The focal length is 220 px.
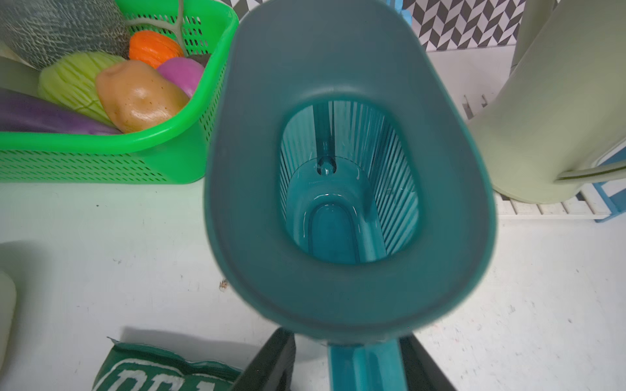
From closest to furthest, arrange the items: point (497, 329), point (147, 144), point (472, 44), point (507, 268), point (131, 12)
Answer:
point (147, 144) → point (497, 329) → point (507, 268) → point (131, 12) → point (472, 44)

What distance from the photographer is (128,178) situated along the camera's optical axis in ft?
0.81

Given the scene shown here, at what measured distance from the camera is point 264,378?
64 mm

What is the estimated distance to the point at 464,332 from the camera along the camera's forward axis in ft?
0.67

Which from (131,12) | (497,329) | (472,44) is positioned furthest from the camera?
(472,44)

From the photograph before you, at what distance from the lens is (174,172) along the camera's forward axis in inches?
9.20

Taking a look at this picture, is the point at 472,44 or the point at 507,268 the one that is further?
the point at 472,44

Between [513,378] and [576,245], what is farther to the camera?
[576,245]

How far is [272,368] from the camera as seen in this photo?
6.8 centimetres

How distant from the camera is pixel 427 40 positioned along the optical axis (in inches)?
17.17

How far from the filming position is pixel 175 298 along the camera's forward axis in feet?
0.70

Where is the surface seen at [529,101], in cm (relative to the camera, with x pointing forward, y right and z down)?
(20.4, 19.4, -8.8)

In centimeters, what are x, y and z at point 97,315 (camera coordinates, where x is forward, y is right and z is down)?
(20.5, -21.1, 10.0)

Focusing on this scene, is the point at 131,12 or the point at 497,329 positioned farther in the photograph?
the point at 131,12

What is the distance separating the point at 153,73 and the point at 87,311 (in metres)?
0.22

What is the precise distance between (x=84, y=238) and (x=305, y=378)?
275 mm

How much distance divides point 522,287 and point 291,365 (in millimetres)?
260

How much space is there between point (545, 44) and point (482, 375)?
0.27 meters

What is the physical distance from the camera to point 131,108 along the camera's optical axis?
19.9cm

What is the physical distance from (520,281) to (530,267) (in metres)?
0.02

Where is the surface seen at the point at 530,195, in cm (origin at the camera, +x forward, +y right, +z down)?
(25.3, 24.3, -0.7)

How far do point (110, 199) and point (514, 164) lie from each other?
1.549ft

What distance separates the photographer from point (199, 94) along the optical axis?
20.6 centimetres
